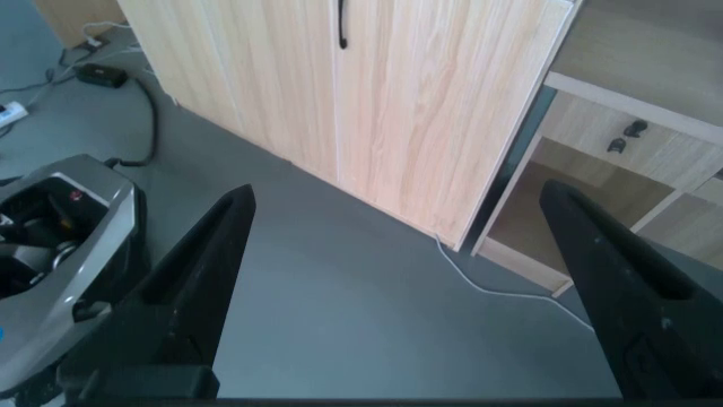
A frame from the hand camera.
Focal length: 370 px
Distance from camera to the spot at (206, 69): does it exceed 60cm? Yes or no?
Yes.
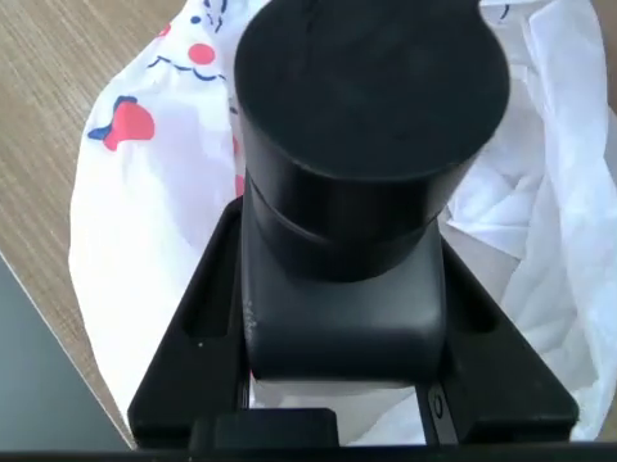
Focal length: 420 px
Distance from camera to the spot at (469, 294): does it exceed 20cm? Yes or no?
No.
